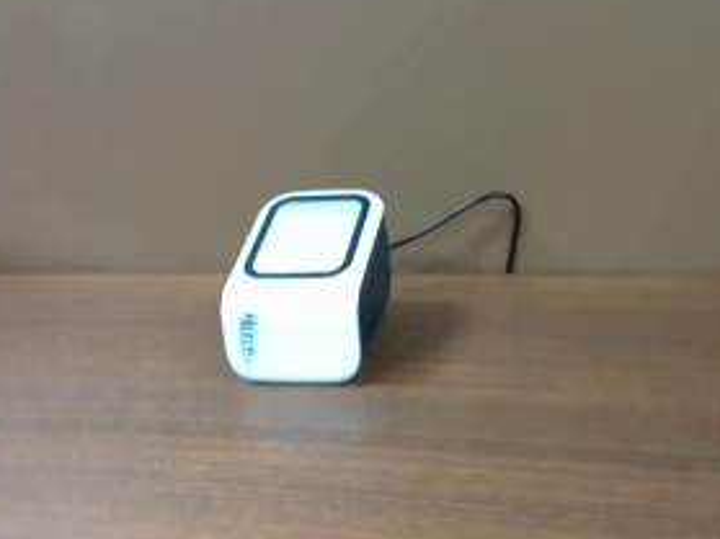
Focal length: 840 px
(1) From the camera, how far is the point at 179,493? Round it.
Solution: Roughly 44 cm from the viewpoint.
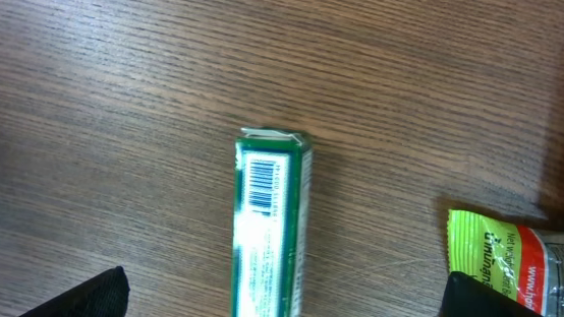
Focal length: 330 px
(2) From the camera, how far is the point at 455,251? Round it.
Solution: Roughly 15 cm from the viewpoint.
